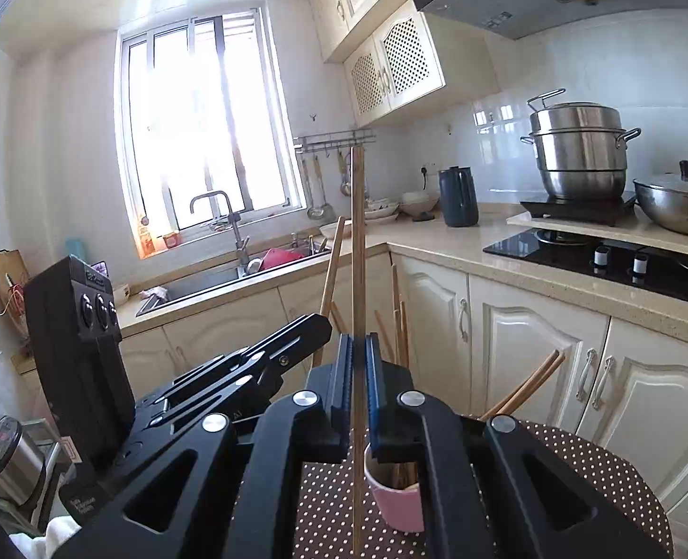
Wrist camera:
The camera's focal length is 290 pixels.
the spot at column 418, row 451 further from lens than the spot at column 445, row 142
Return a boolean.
False
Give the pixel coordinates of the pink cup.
column 397, row 498
